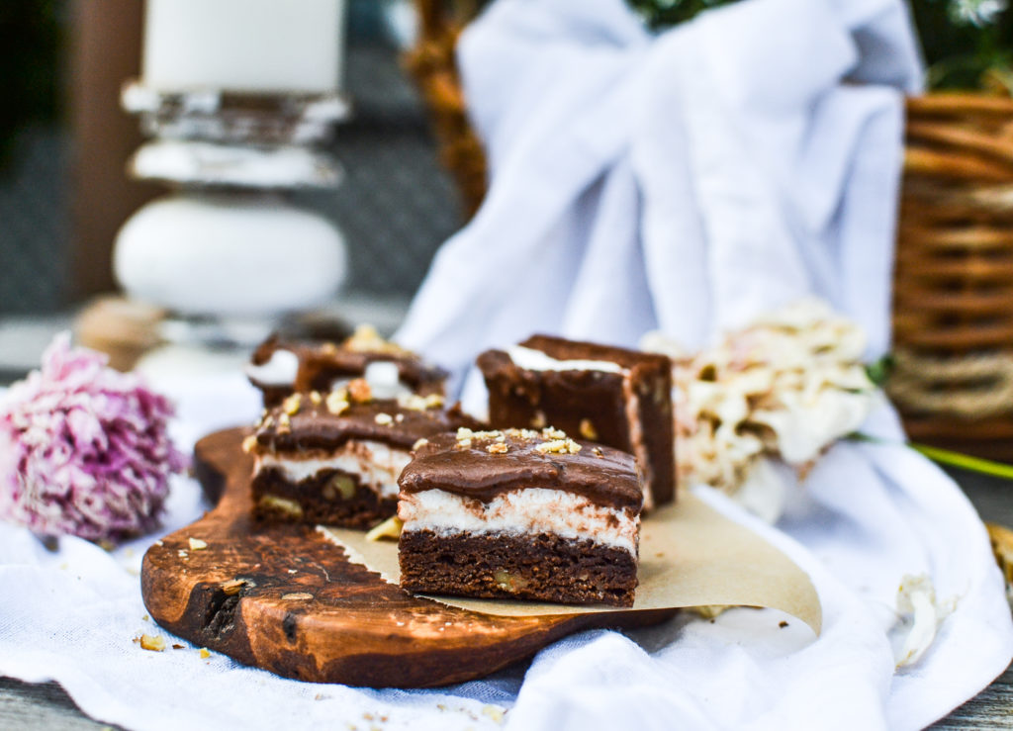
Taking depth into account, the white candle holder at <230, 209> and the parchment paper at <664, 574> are 26.9 centimeters apart.
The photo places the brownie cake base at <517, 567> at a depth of 31.6 centimeters.
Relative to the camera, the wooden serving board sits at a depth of 30.6 centimeters.
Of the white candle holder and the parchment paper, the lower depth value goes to the parchment paper.
